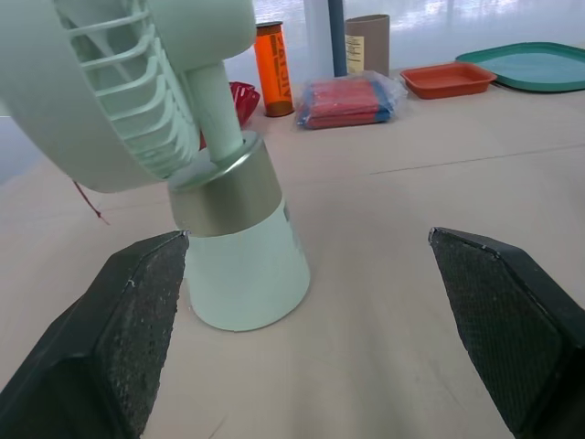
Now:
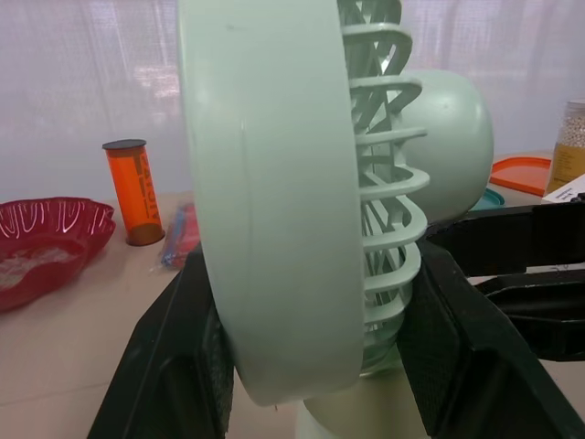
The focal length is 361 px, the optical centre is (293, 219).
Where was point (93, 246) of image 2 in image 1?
[242, 115]
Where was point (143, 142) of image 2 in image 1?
[280, 22]
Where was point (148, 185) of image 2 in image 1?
[282, 63]
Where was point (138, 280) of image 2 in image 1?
[280, 138]
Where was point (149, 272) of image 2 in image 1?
[288, 130]
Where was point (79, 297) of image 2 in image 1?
hidden
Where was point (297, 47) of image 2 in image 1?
out of view
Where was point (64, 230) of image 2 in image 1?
hidden
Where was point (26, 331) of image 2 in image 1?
hidden
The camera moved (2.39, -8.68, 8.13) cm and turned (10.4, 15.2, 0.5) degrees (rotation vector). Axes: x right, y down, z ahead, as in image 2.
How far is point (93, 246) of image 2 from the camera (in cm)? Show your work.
Same point in image 1: (242, 115)
Lens distortion: small
With the camera's turn undone = (242, 115) rotated by (-10.4, -15.2, -0.5) degrees = (141, 179)
Shift in y = 179 - 246 = -67 px
Pixels from centre = 179 - 219 = -40 px
Depth = (focal length * move down - pixels from centre * move ahead) / shift = (361 * (-8.68) - (-40) * 8.13) / (-67) = (-3133.48 - (-325.2)) / (-67) = -2808.28 / (-67) = 41.9 cm
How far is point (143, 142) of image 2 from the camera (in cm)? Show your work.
Same point in image 1: (280, 22)
Lens distortion: small
With the camera's turn undone = (280, 22) rotated by (-10.4, -15.2, -0.5) degrees = (184, 94)
Shift in y = 94 - 142 = -48 px
Pixels from centre = 94 - 219 = -125 px
Depth = (focal length * move down - pixels from centre * move ahead) / shift = (361 * (-8.68) - (-125) * 8.13) / (-48) = (-3133.48 - (-1016.25)) / (-48) = -2117.23 / (-48) = 44.1 cm
